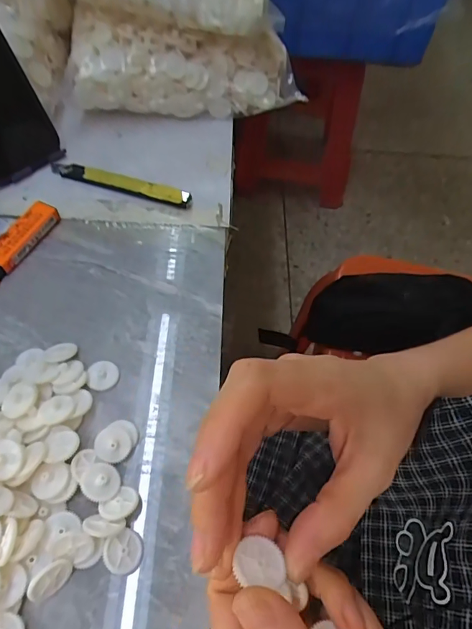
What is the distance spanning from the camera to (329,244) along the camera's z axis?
1.416m

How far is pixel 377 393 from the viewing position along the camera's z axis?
0.640 ft

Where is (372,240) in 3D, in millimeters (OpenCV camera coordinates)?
(455, -245, 1430)

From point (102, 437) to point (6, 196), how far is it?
9.71 inches

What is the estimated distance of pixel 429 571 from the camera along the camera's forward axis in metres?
0.226

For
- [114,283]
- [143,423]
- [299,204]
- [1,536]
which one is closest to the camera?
[1,536]

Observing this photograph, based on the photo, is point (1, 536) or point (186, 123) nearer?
point (1, 536)

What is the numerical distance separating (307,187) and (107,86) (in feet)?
4.020

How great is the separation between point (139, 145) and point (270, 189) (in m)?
1.149

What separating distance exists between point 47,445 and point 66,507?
0.120 ft

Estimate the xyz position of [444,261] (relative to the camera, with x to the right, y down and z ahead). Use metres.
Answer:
(0.683, -0.175, 1.404)

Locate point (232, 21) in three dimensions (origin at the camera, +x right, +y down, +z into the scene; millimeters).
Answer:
(-3, -266, 393)

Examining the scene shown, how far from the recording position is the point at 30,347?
0.994 ft

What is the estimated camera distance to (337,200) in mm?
1576

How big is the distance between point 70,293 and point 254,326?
0.897 metres

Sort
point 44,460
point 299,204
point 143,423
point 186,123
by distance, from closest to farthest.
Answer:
point 44,460 → point 143,423 → point 186,123 → point 299,204

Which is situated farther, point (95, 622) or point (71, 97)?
point (71, 97)

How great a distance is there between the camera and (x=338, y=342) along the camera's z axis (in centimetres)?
62.2

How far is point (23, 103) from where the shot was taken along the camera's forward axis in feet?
1.237

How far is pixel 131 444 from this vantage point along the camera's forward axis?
0.262 meters

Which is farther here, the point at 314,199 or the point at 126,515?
the point at 314,199

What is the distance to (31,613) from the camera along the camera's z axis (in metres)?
0.219

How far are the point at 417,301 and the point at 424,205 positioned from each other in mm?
1129
